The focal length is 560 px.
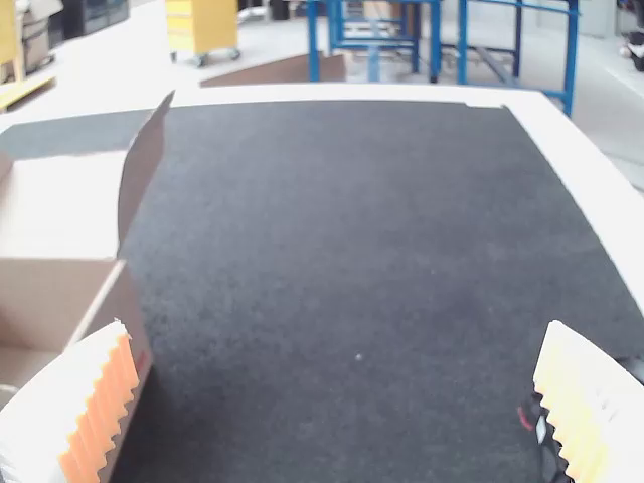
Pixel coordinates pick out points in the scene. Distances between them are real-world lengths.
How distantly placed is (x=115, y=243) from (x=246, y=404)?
135mm

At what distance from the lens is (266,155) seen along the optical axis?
2.364 ft

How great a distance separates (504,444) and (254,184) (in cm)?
43.5

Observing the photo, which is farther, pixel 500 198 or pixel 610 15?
pixel 610 15

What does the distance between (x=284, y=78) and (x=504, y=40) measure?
10.005 ft

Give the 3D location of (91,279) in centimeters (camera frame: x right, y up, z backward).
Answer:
(-15.9, -1.7, -33.9)

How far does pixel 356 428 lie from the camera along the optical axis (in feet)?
1.077

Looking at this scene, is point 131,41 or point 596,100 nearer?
point 596,100

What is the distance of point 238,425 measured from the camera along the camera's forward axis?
33.1 cm

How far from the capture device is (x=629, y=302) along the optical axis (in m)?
0.420

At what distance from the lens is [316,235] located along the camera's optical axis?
53.3cm

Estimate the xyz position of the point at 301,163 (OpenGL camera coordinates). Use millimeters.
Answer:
(-35, 113, -693)

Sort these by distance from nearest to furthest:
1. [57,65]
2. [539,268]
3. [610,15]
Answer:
[539,268] < [57,65] < [610,15]

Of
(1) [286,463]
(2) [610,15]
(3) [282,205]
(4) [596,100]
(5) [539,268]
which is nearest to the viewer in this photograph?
(1) [286,463]

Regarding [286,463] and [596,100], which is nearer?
[286,463]

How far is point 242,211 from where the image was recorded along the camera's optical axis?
1.905ft

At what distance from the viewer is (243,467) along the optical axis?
0.302m

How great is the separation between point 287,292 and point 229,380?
109 mm

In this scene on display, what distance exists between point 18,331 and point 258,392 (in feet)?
0.680

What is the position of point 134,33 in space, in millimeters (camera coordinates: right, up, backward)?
(-2530, 2854, -6249)

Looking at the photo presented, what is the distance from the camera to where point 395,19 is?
447.0 cm

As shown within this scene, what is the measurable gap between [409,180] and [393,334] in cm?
27.9

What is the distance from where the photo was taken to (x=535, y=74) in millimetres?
4171
